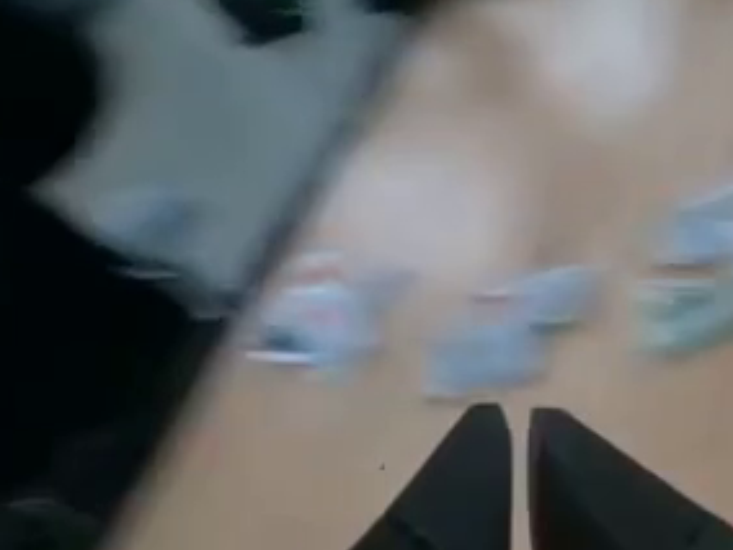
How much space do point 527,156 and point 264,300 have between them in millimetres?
201

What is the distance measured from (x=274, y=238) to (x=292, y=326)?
10.3cm

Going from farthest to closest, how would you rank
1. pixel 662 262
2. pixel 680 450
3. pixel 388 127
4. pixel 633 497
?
1. pixel 388 127
2. pixel 662 262
3. pixel 680 450
4. pixel 633 497

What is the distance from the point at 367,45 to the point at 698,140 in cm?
33.3

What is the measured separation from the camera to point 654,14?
459 millimetres

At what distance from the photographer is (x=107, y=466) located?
53.0 centimetres

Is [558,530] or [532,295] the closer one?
[558,530]

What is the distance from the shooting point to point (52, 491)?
20.22 inches

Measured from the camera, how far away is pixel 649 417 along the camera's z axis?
313 millimetres

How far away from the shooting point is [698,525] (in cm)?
7.1

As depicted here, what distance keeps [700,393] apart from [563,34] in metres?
0.276

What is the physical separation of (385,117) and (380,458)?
28.0 cm

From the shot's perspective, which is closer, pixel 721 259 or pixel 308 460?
pixel 721 259

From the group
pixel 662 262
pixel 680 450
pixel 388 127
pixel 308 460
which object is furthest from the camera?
pixel 388 127

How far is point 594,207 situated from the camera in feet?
1.312

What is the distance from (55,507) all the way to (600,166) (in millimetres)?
369

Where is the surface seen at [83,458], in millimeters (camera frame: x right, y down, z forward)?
(-175, 114, 532)

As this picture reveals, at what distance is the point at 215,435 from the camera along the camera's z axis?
0.503 metres

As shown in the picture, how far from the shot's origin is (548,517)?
0.093m

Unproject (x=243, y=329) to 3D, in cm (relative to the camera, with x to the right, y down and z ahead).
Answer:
(-7.9, 3.6, 55.8)

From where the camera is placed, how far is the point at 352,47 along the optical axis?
0.657m

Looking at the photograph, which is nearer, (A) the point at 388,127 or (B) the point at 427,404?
(B) the point at 427,404

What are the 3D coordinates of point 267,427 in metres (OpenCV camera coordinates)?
(-0.055, 0.085, 0.473)
